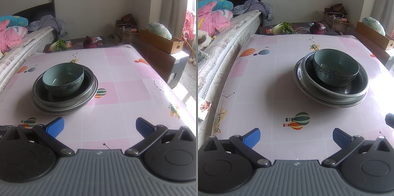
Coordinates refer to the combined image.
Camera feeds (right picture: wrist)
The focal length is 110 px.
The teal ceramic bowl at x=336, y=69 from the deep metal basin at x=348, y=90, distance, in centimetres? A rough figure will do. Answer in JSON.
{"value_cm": 7}

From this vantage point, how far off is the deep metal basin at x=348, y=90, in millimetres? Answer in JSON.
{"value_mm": 256}

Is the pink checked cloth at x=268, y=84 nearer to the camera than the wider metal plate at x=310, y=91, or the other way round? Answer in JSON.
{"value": "wider metal plate"}

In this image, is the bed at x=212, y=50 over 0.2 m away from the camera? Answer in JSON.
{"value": true}

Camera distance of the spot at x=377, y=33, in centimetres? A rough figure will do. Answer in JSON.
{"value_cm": 69}

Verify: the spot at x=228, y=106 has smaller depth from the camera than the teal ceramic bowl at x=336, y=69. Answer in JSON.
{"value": true}

